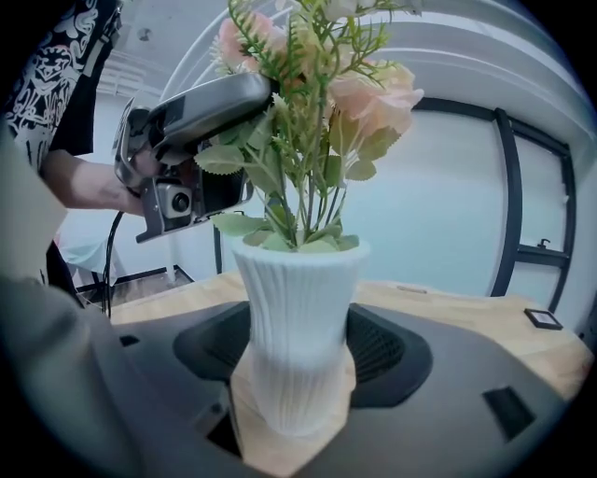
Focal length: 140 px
Let me know the depth of point (204, 261). Answer in cm. Format: JSON
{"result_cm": 150.5}
Let me know the depth of point (178, 258). Answer in cm. Format: JSON
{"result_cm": 175.6}
Let me know the depth of point (182, 276). Answer in cm. Format: JSON
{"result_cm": 172.9}
